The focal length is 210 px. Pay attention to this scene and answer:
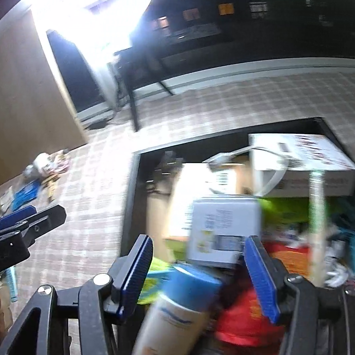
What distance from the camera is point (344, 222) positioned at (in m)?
0.184

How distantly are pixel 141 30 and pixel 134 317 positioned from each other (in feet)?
1.572

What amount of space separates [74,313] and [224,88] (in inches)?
20.37

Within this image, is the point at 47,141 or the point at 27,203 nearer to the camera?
the point at 27,203

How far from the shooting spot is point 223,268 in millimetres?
166

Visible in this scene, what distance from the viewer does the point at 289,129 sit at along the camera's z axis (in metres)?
0.277

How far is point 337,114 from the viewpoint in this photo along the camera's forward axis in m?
0.318

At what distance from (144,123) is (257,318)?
436mm

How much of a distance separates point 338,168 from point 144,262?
205 mm

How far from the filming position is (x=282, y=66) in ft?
1.532

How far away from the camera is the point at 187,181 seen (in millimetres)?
256

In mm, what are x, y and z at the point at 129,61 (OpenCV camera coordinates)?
(-108, -249, 387)

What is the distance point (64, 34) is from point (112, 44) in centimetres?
12.6

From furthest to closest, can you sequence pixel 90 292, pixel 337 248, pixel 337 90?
pixel 337 90, pixel 337 248, pixel 90 292

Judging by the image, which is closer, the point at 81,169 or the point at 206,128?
the point at 206,128

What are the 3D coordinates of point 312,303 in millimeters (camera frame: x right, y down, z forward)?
(47, 45, 51)

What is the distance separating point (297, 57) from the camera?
46.3 cm

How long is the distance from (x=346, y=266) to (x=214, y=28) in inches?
22.37

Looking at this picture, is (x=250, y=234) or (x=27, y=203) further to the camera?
(x=27, y=203)

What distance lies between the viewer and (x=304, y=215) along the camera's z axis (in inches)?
7.79

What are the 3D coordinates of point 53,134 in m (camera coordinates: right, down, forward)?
(-0.333, -0.117, 0.473)

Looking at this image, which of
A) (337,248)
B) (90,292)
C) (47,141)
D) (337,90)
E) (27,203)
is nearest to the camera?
(90,292)

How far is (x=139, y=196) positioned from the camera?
0.973 ft
